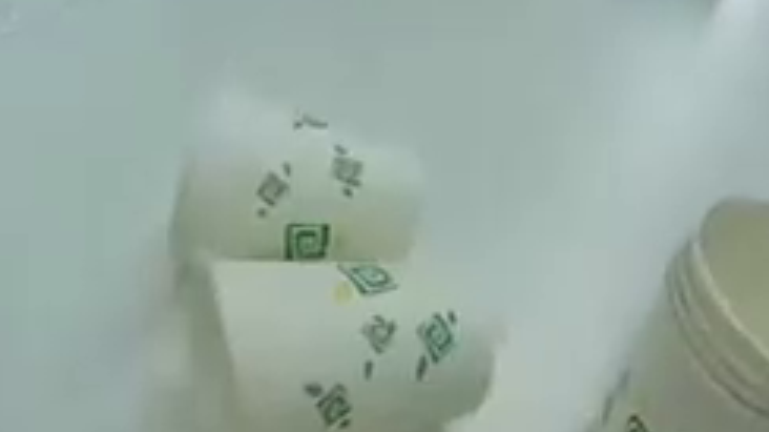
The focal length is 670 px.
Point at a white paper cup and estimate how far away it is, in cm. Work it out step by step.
Position in the image: (278, 184)
Edges: (184, 178), (420, 178)
Apparent span = 420 - 184 = 236 px
Physical span ≈ 8.5 cm
Depth = focal length * physical span / apparent span = 670 * 8.5 / 236 = 24.1 cm
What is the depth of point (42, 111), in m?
0.318
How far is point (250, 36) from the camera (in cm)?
39.2
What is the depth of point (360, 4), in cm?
44.1
